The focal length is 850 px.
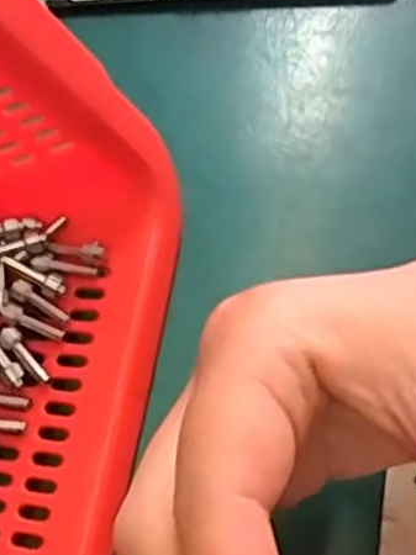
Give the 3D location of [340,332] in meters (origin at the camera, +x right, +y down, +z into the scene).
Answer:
(0.027, 0.011, 0.175)

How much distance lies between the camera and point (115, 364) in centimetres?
26.1

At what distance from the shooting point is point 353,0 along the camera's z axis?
12.53 inches

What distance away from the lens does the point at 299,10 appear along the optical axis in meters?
0.320

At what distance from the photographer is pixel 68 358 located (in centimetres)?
26.8

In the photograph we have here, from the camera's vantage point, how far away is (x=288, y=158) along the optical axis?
300 mm

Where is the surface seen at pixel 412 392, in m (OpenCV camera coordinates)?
(0.040, 0.022, 0.170)

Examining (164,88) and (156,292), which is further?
(164,88)

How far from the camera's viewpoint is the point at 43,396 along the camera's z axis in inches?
10.38

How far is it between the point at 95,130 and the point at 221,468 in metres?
0.126

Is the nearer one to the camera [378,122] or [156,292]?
[156,292]

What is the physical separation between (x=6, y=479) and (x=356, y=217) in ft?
0.456

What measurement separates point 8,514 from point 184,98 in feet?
0.503

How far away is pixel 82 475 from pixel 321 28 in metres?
0.183

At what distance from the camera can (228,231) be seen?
0.947ft

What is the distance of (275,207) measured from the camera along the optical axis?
29.2cm

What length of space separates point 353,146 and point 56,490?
152mm

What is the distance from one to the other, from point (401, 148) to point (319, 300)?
0.443 ft

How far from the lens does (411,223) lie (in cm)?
28.4

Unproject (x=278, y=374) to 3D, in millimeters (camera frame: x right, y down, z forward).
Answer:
(14, 19, 169)
